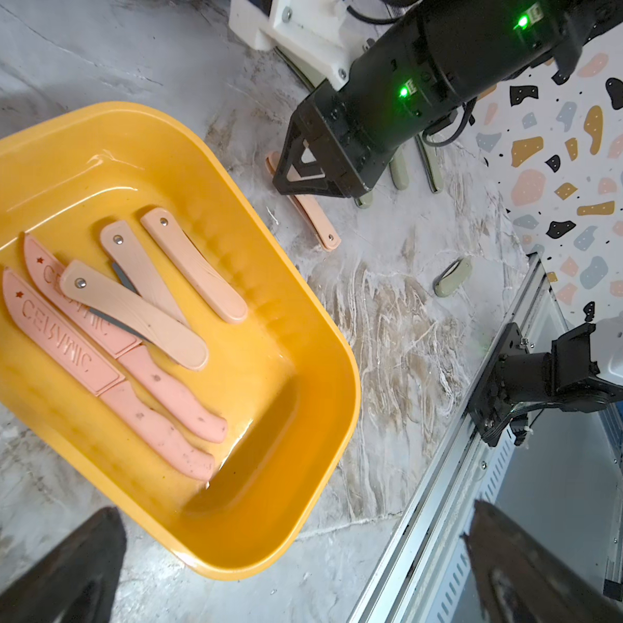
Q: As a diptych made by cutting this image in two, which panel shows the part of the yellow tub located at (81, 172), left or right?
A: left
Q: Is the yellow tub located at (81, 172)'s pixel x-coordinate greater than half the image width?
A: no
